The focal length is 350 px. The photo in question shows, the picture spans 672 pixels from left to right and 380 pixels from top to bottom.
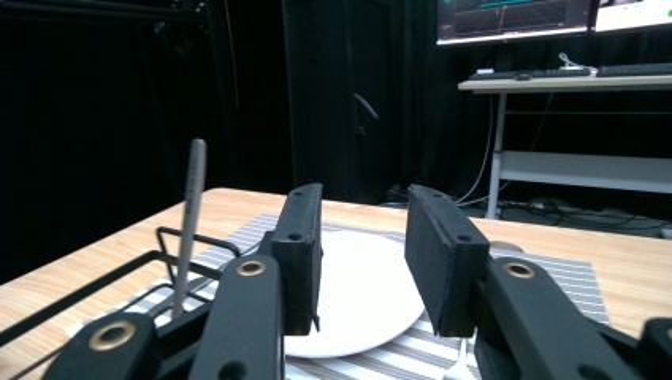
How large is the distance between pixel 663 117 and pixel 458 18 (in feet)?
3.149

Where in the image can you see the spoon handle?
(189,220)

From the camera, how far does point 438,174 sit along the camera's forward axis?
206.6 centimetres

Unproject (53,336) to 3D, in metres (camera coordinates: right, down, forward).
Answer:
(-0.276, 0.144, 0.335)

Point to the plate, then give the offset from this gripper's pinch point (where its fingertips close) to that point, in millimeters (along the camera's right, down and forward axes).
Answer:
(362, 301), offset (17, 103, 224)

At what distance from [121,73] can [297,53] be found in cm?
66.1

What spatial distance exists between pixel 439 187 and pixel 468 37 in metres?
0.860

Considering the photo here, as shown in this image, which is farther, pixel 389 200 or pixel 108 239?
pixel 389 200

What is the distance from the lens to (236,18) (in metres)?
1.402

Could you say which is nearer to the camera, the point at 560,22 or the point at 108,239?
the point at 108,239

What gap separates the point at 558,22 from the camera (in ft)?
4.610

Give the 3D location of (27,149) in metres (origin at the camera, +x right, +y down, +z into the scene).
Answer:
(-0.869, -0.114, 0.967)

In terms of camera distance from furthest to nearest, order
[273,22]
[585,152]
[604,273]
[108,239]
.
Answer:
[585,152], [273,22], [108,239], [604,273]

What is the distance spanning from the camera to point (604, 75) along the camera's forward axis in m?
1.194

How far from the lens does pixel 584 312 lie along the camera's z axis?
0.990 feet

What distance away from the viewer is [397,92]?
2.014 m

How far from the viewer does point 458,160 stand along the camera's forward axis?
1971 mm

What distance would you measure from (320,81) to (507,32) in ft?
2.771

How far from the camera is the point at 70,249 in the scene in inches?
43.03
